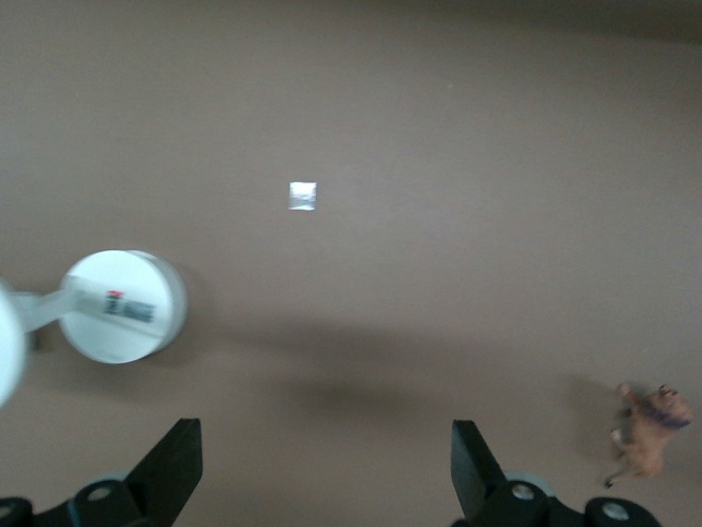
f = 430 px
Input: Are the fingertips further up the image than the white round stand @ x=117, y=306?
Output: no
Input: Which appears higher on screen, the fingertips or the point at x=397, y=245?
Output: the point at x=397, y=245
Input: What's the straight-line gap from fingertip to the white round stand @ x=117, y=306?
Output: 36.5 centimetres
